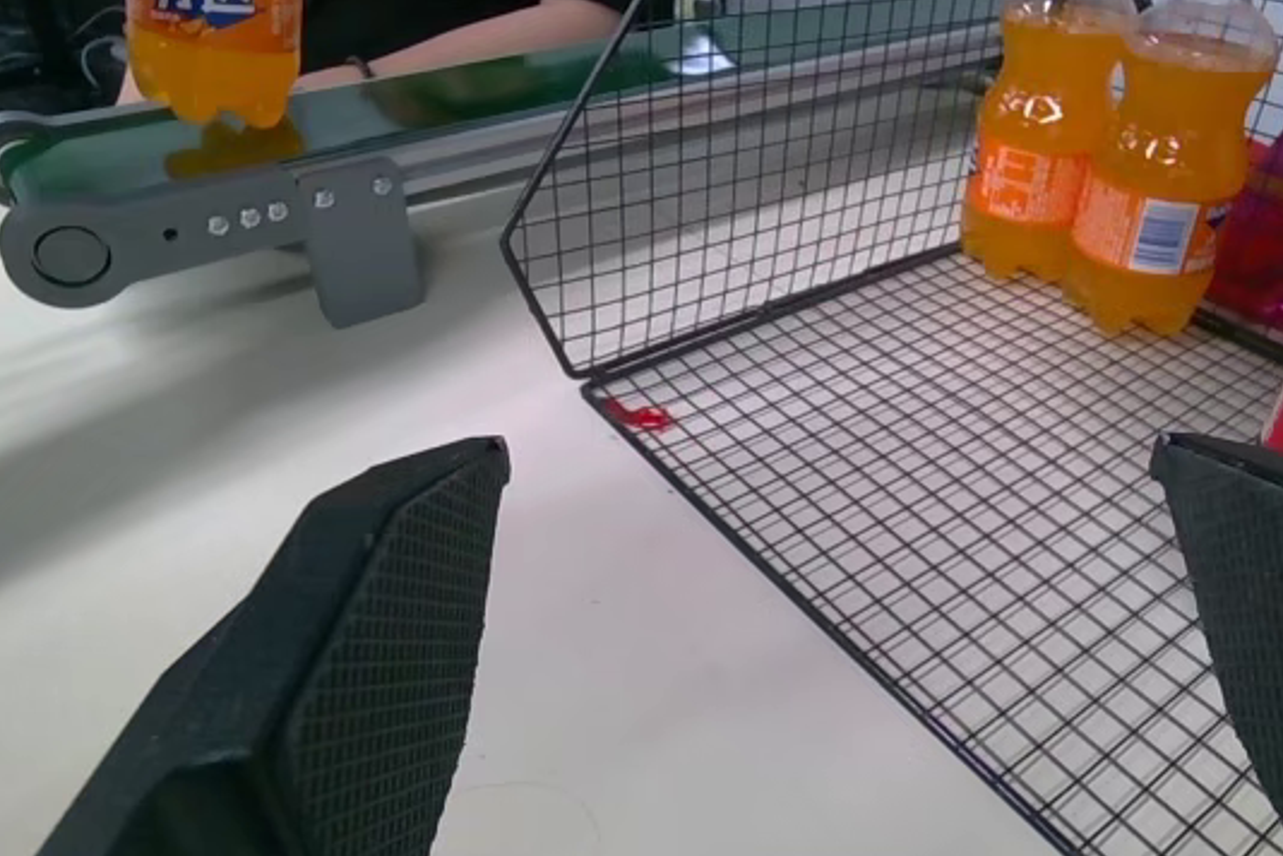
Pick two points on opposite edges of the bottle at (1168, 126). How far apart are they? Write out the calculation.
True span ≈ 5.2 cm
Opposite edges: (1118, 112), (1245, 148)
Span in the image = √((1245 − 1118)² + (148 − 112)²) = 132 px
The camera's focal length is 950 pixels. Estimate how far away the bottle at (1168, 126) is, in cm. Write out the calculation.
Depth = focal length × true span / span in the image = 950 × 5.2 / 132 = 37.4 cm
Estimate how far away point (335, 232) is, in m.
0.384
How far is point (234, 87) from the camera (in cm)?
38.0
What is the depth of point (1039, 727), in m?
0.256
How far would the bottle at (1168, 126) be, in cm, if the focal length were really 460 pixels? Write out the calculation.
Depth = focal length × true span / span in the image = 460 × 5.2 / 132 = 18.1 cm
